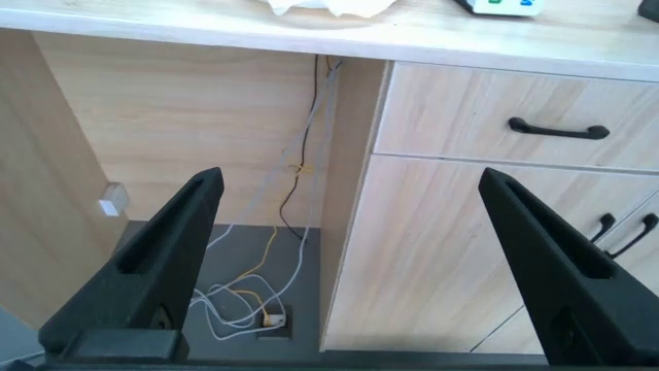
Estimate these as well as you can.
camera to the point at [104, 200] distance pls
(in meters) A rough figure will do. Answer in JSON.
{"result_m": 1.05}
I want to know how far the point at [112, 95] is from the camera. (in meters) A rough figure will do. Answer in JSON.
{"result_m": 0.88}
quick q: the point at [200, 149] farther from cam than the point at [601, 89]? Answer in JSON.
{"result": true}
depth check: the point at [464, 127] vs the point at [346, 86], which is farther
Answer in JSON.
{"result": "point at [346, 86]"}
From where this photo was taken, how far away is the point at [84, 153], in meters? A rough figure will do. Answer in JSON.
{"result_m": 0.97}
